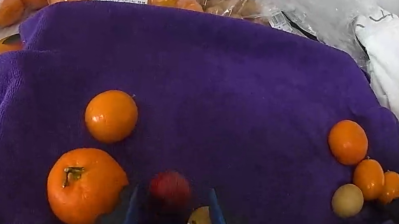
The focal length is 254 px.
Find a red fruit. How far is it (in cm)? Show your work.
Position in the image: (170, 188)
Edge pixels: (153, 177), (190, 199)
Size in pixels = sqrt((190 - 153)^2 + (199 - 177)^2) = 43 px
True size: about 2.2 cm
Depth = focal length * true size / size in pixels = 254 * 2.2 / 43 = 13.0 cm
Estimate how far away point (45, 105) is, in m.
0.141
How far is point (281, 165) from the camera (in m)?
0.176
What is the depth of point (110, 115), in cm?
14.1
